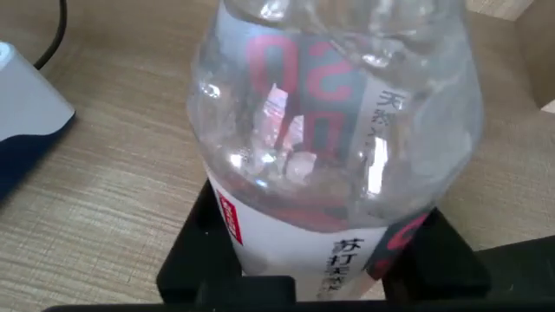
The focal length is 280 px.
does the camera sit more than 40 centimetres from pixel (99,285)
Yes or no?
no

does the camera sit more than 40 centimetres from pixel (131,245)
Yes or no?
no

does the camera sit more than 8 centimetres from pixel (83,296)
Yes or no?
yes

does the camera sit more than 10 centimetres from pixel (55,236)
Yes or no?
yes

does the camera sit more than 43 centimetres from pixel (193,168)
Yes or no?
no

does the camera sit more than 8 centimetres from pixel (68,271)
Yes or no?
yes

